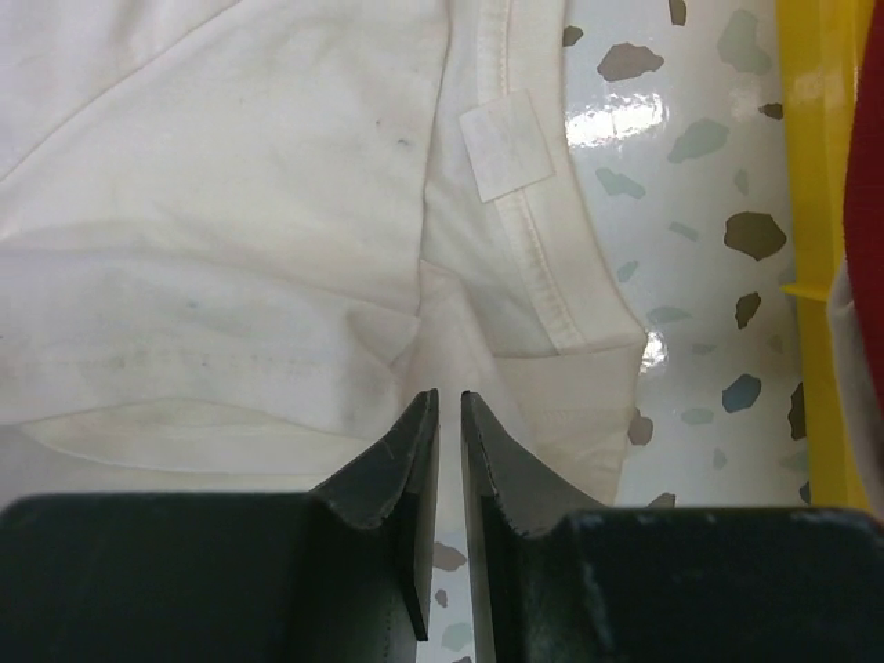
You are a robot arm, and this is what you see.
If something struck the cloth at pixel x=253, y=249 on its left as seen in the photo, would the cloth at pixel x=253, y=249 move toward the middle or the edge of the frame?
the middle
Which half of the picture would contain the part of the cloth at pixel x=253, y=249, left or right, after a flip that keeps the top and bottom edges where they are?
right
